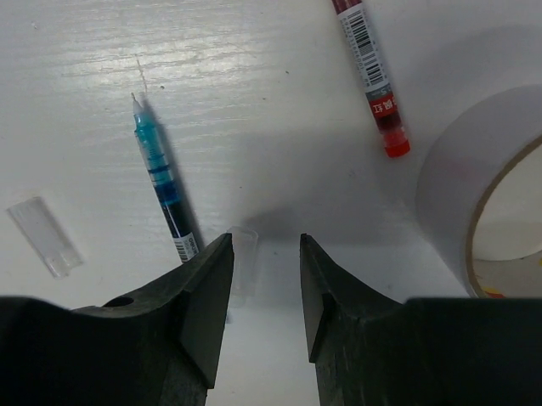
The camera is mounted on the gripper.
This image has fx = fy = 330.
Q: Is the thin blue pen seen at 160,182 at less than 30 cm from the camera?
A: Yes
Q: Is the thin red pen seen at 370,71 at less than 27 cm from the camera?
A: Yes
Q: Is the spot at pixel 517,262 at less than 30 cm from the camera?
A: Yes
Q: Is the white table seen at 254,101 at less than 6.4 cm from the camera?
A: No
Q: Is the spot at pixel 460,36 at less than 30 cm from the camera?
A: Yes
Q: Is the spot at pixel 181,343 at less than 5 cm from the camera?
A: No
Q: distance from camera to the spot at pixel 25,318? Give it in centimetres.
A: 3.5 cm
